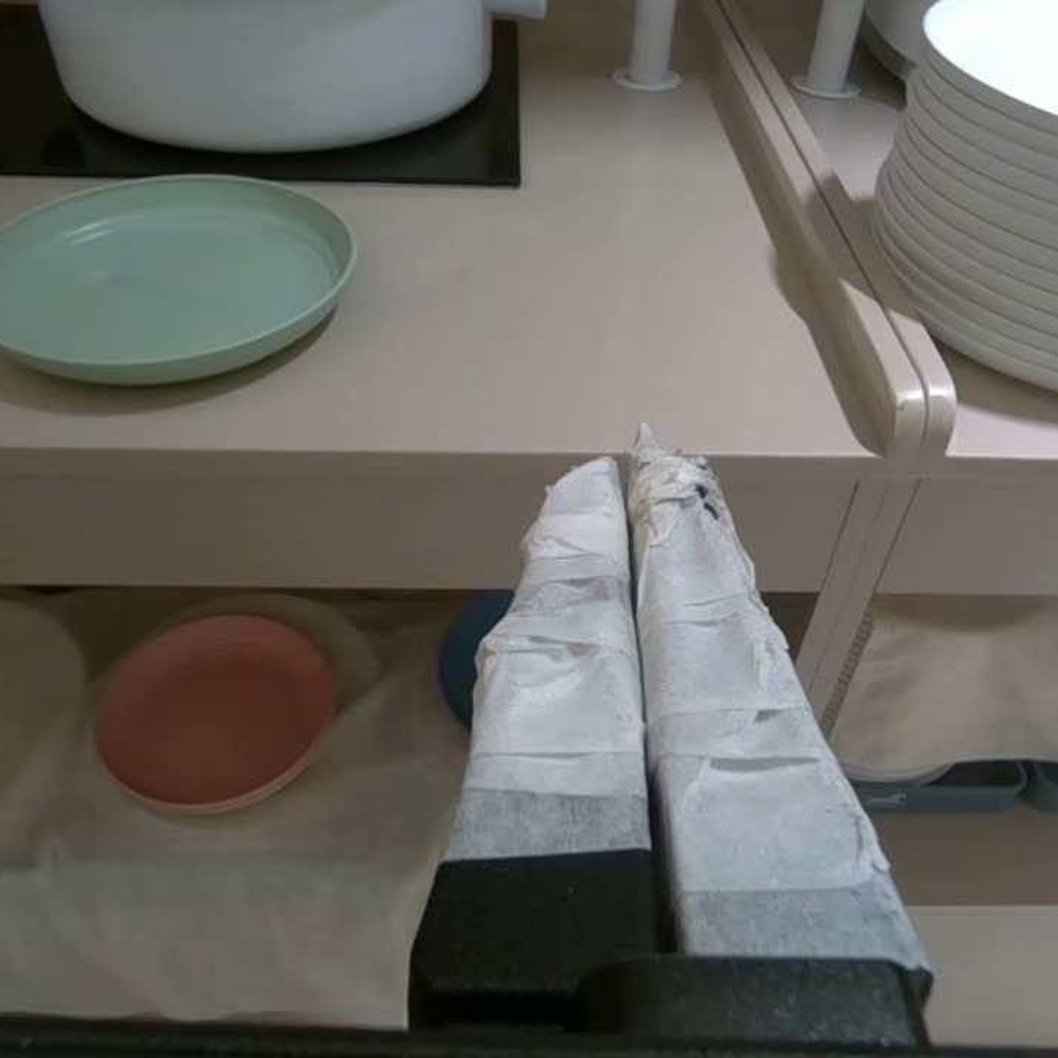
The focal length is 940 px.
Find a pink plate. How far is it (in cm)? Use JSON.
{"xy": [215, 713], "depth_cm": 79.2}
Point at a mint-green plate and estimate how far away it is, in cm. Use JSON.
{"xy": [156, 276], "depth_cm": 50.3}
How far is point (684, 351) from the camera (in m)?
0.47
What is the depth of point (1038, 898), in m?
0.77
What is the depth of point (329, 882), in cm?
72.8
